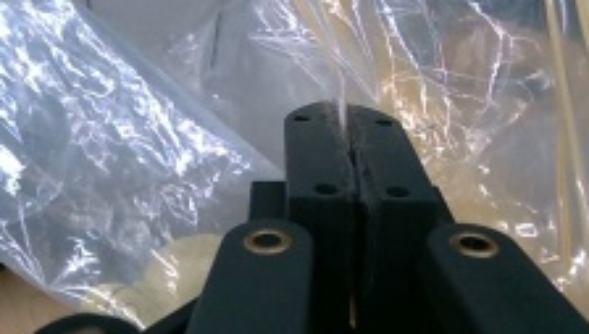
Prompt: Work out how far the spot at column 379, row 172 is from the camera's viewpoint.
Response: About 87 millimeters.

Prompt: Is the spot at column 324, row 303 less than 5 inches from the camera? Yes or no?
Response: Yes

